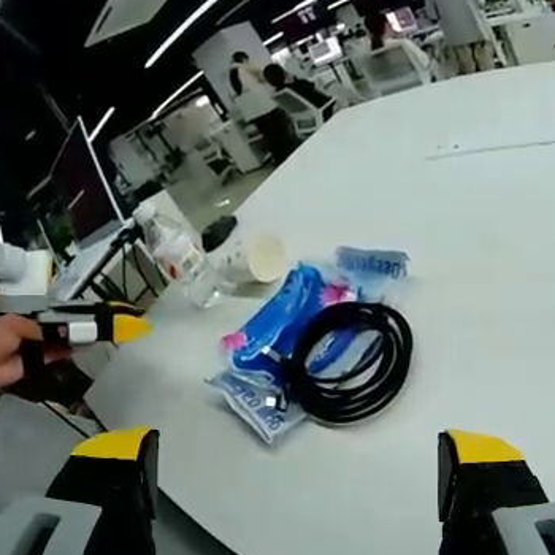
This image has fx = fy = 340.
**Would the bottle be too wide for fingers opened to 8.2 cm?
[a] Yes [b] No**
[b]

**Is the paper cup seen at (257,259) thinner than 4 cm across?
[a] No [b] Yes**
[a]

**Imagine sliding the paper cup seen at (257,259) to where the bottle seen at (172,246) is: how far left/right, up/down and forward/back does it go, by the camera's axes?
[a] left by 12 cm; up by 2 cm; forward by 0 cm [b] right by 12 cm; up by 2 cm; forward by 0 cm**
[a]

